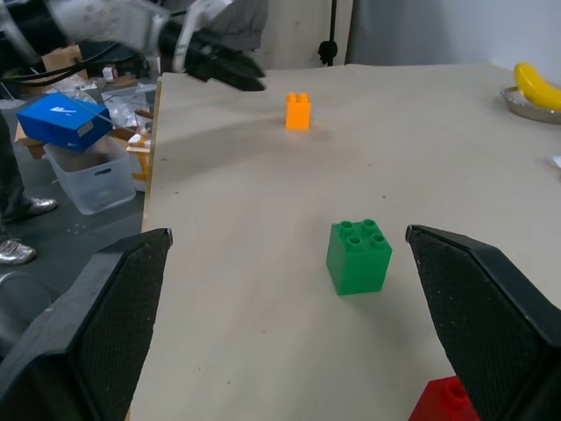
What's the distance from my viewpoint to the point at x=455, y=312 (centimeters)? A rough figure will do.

8

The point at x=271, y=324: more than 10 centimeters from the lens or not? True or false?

true

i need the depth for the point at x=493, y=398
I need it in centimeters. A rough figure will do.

7

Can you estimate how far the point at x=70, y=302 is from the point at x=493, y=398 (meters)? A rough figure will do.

0.08

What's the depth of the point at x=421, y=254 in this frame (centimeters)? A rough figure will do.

10

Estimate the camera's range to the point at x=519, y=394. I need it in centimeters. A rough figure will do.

6

